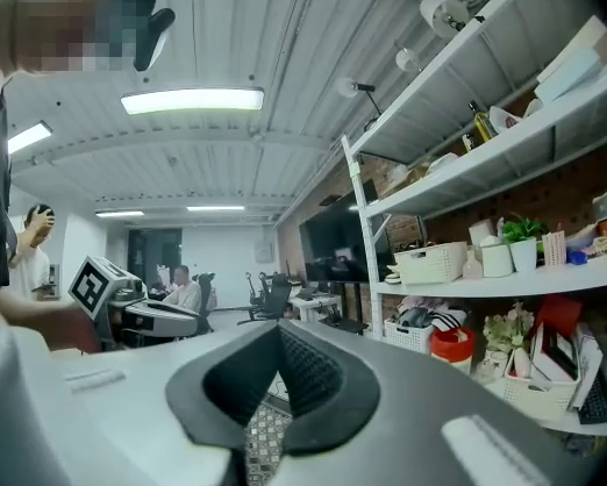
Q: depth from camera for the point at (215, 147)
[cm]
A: 206.6 cm
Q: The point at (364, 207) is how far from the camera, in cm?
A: 100.3 cm
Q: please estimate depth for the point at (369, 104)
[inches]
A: 55.0 in
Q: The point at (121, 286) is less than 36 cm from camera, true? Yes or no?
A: yes
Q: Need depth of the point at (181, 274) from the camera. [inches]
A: 80.0 in
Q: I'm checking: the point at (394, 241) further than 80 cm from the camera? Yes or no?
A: yes
